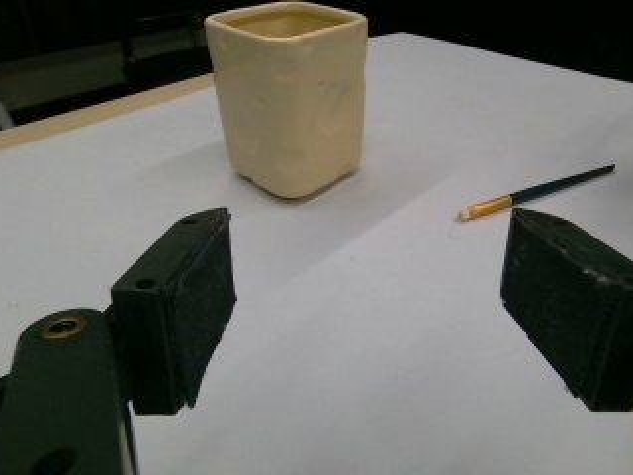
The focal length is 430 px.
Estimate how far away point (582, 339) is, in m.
0.078
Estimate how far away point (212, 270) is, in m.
0.091
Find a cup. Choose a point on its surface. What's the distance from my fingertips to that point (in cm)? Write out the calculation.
Where the fingertips would meet: pixel (380, 245), depth ~ 11.2 cm
Cup: pixel (285, 44), depth ~ 23.2 cm
Ahead = object depth - fingertip depth = 23.2 - 11.2 = 12.0 cm
Right of the fingertips ~ -4.0 cm
Down from the fingertips ~ -10.7 cm
Distance = sqrt(ahead**2 + right**2 + down**2) = sqrt(12.0**2 + (-4.0)**2 + (-10.7)**2) = 16.6 cm
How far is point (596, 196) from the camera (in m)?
0.311
